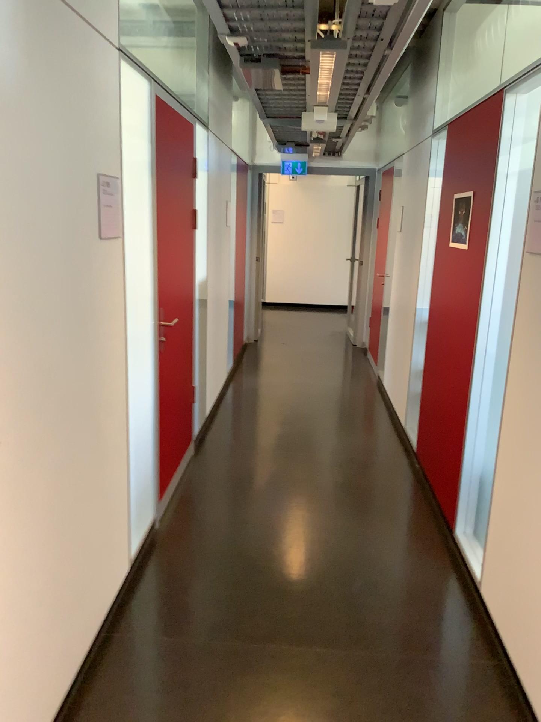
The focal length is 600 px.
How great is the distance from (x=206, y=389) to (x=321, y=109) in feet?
6.68

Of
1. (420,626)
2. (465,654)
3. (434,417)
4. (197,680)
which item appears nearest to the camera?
(197,680)

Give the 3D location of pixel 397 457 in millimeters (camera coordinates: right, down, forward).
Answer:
(886, 719, 4156)

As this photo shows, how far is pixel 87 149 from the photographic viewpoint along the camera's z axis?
6.15 ft

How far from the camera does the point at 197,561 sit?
2820 millimetres

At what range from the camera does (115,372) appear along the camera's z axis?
2264 mm

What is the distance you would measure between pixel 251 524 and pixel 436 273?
5.91ft

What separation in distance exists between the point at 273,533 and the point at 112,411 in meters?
1.26

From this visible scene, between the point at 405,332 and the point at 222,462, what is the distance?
1.83 metres

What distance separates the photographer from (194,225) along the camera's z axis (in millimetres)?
3717

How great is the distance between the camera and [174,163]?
322cm

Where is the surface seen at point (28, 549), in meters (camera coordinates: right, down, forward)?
(-0.63, 0.51, 1.56)

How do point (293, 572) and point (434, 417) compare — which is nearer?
point (293, 572)

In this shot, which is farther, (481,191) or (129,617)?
(481,191)

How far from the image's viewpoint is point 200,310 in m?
3.96

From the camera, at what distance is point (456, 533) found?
115 inches

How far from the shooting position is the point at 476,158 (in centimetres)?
295

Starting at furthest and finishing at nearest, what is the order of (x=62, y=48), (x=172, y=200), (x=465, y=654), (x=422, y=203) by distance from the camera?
(x=422, y=203) → (x=172, y=200) → (x=465, y=654) → (x=62, y=48)

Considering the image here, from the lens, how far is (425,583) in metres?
2.69

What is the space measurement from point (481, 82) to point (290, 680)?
11.6 feet

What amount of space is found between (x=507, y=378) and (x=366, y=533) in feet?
3.92

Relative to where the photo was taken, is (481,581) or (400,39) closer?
(481,581)

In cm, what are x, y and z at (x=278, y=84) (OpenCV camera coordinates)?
(5, -147, 328)
